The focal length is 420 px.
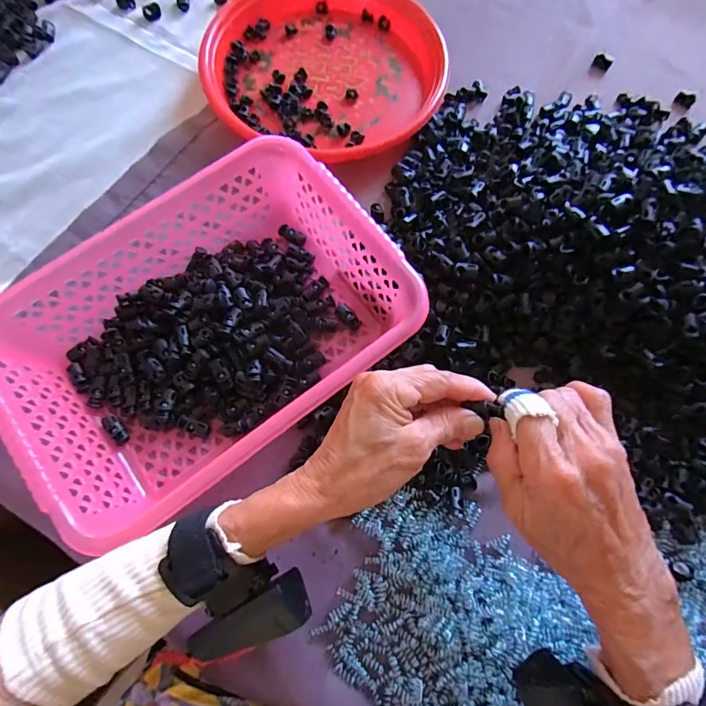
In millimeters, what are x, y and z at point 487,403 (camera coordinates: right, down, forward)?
(84, 32, 261)

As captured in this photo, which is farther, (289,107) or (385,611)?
(289,107)

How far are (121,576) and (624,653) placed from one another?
0.896ft

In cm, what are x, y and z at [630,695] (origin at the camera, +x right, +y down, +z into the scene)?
(14.7, 18.1, 21.6)

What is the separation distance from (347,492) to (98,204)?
0.401 meters

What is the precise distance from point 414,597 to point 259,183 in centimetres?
37.7

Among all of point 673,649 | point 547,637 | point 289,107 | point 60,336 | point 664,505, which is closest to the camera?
point 673,649

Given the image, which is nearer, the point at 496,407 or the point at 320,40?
the point at 496,407

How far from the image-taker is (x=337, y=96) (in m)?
0.472

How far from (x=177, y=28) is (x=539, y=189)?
1.520ft

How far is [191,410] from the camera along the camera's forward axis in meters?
0.366

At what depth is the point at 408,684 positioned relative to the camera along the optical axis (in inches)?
12.08

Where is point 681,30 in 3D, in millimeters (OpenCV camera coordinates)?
(388, -380, 513)

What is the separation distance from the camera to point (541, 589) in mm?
317

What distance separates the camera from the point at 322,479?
0.762ft

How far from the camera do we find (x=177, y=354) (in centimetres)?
36.6

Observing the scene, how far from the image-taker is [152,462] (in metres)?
0.363

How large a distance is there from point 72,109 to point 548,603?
668 mm

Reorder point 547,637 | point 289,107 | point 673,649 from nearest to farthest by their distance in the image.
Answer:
point 673,649, point 547,637, point 289,107

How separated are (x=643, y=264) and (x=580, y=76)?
0.279 meters

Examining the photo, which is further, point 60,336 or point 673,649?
point 60,336

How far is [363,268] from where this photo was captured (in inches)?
14.57

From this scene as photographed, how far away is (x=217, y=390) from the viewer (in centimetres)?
36.5
